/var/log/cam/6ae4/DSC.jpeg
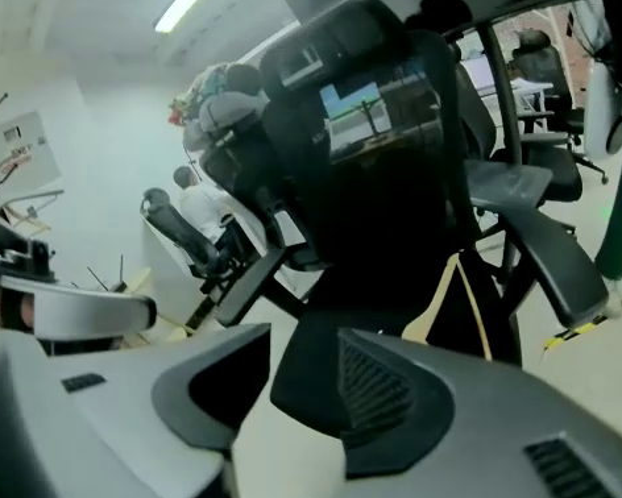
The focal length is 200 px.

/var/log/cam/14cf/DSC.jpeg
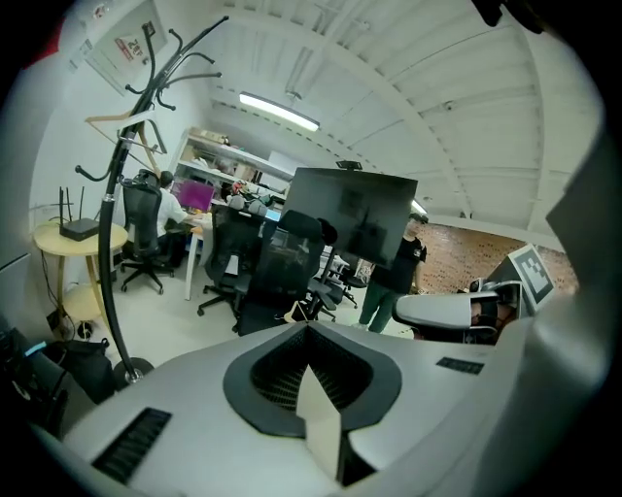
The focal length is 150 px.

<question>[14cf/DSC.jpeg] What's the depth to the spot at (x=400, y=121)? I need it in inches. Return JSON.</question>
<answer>{"result_in": 58.3}</answer>
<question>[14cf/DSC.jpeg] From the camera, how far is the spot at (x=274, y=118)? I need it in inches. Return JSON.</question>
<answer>{"result_in": 92.9}</answer>
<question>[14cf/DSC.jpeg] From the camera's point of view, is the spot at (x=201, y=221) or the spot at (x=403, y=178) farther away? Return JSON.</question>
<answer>{"result": "spot at (x=201, y=221)"}</answer>
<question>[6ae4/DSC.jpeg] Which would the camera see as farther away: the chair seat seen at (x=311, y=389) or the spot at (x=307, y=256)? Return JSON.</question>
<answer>{"result": "spot at (x=307, y=256)"}</answer>
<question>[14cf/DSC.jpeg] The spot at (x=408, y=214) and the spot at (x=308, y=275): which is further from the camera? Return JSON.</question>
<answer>{"result": "spot at (x=308, y=275)"}</answer>
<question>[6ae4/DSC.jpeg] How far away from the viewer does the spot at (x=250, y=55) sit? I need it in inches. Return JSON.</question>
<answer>{"result_in": 51.3}</answer>
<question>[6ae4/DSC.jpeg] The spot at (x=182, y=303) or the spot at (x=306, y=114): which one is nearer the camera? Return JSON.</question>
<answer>{"result": "spot at (x=306, y=114)"}</answer>
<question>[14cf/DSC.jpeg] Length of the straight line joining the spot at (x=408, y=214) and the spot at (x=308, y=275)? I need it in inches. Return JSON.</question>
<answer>{"result_in": 35.8}</answer>
